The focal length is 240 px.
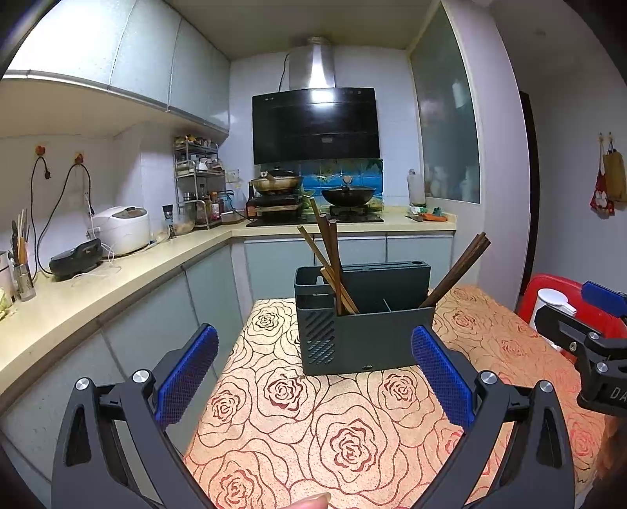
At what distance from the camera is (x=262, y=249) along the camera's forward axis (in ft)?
4.06

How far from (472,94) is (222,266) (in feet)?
4.74

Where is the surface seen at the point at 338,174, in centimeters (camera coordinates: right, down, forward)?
(18.0, -60.0, 162.2)

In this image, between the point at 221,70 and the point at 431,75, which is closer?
the point at 431,75

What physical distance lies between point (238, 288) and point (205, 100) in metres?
1.21

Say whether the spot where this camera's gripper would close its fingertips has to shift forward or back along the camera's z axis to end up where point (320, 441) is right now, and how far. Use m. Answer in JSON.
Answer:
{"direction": "forward", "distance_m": 0.109}

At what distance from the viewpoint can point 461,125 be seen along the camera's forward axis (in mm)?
885

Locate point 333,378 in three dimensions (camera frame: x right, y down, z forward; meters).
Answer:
(0.033, 0.190, 0.355)

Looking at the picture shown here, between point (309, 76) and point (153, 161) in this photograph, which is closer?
point (153, 161)

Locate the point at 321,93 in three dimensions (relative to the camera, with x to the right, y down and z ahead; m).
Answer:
(0.057, -1.120, 1.344)

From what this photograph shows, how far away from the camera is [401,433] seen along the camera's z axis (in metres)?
0.23

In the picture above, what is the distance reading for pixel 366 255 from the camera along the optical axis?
1200mm

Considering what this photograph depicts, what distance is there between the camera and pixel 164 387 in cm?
6.3

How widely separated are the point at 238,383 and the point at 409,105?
1.91 metres

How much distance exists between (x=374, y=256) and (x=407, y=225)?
0.23 meters

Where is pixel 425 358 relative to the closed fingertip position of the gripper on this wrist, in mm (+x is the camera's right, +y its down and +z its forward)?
(52, 10, -35)

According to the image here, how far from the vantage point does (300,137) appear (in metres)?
1.45

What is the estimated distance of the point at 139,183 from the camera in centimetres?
95.8

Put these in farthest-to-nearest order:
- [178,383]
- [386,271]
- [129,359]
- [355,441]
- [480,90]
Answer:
[480,90]
[129,359]
[386,271]
[355,441]
[178,383]

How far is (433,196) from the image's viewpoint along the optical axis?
142.5 cm

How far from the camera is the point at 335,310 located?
32.5 centimetres

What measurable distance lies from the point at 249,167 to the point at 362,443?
5.799ft

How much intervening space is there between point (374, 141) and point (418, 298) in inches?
54.32

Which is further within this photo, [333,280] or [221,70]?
[221,70]

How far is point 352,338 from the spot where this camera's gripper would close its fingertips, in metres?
0.23

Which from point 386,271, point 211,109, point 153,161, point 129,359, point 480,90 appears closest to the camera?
point 386,271

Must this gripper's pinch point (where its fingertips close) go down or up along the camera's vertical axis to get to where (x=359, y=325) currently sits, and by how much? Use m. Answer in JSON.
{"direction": "down", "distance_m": 0.058}
